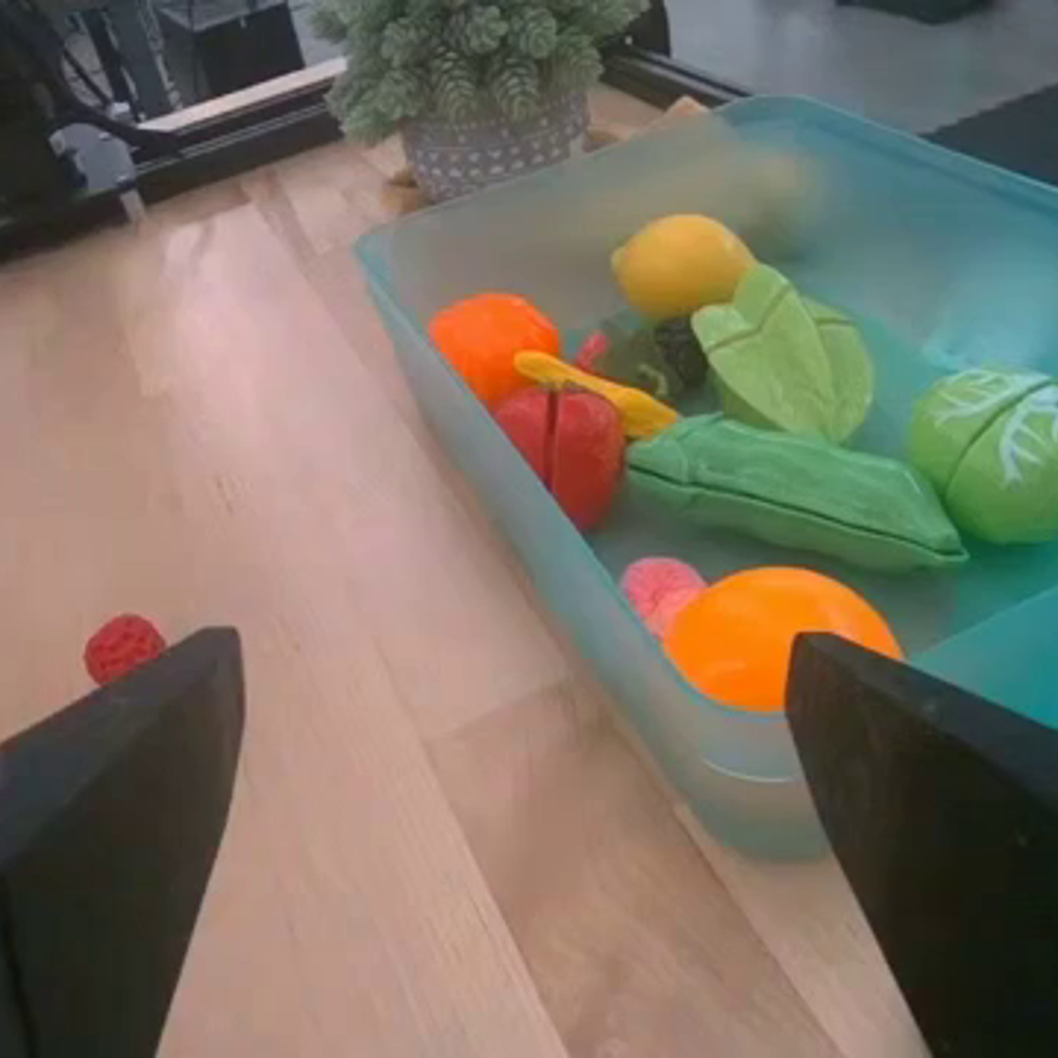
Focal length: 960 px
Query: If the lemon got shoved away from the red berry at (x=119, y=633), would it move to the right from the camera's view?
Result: Yes.
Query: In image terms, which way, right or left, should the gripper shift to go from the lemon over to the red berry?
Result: Left.
